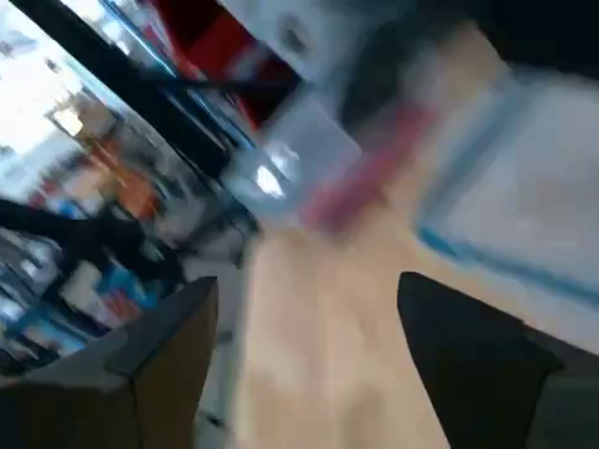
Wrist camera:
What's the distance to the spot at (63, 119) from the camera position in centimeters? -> 328.0cm, roughly.
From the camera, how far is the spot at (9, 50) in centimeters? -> 303.2cm.
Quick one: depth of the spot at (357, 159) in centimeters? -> Depth: 36.1cm.
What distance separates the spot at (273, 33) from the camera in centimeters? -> That's 97.2cm.
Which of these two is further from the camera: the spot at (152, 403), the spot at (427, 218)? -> The spot at (427, 218) is the farther one.
